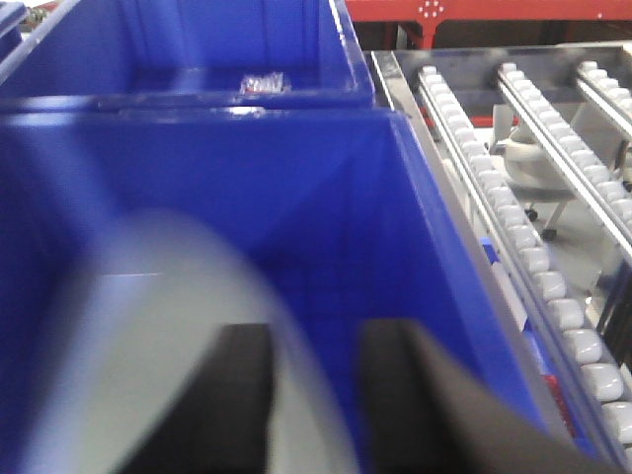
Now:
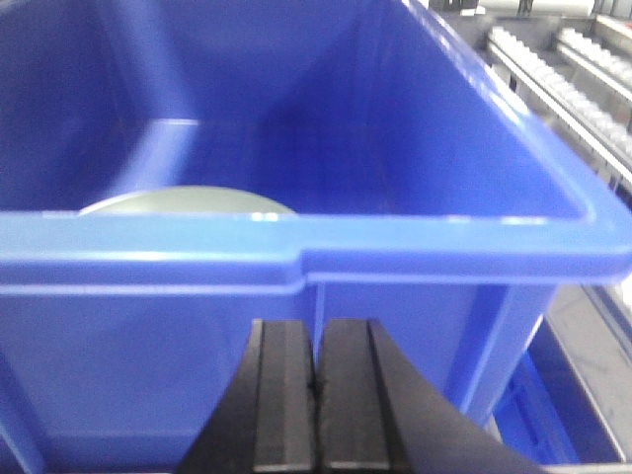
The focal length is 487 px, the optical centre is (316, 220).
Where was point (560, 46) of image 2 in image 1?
[577, 81]
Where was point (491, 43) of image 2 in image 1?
[500, 81]
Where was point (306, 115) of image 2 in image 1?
[291, 253]
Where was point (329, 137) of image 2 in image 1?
[320, 288]
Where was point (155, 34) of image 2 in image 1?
[93, 183]
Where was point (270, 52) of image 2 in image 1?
[241, 195]
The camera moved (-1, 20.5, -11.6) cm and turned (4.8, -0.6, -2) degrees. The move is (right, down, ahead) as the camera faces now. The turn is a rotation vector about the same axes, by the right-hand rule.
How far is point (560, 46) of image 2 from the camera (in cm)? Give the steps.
In image 1: (577, 81)
Lens distortion: small
With the camera's turn undone = (577, 81) rotated by (-4.8, 0.6, 2) degrees = (582, 133)
Disparity in y = 133 − 46 = 87 px
Pixels from centre = 133 − 220 = -87 px
Depth = (focal length × move down − pixels from centre × move ahead) ÷ disparity = (487 × 20.5 − (-87) × (-11.6)) ÷ 87 = (9983.5 − 1009.2) ÷ 87 = 8974.3 ÷ 87 = 103.2 cm
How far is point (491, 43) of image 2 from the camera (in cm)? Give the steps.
In image 1: (500, 81)
Lens distortion: small
With the camera's turn undone = (500, 81) rotated by (-4.8, 0.6, 2) degrees = (506, 130)
Disparity in y = 130 − 43 = 87 px
Pixels from centre = 130 − 220 = -90 px
Depth = (focal length × move down − pixels from centre × move ahead) ÷ disparity = (487 × 20.5 − (-90) × (-11.6)) ÷ 87 = (9983.5 − 1044) ÷ 87 = 8939.5 ÷ 87 = 102.8 cm
